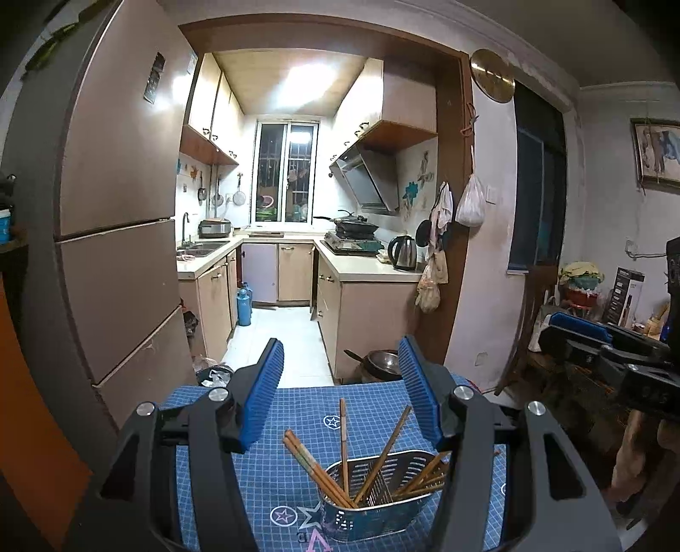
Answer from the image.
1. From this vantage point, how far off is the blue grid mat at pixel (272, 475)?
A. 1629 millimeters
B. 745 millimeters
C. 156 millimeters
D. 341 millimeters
D. 341 millimeters
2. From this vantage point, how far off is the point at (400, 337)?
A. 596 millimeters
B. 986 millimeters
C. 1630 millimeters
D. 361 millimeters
C. 1630 millimeters
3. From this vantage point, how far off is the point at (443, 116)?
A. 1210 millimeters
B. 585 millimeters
A. 1210 millimeters
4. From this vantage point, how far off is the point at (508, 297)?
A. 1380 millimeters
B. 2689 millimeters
A. 1380 millimeters
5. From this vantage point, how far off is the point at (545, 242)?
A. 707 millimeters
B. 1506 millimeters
B. 1506 millimeters
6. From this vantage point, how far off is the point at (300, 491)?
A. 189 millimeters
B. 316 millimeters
B. 316 millimeters
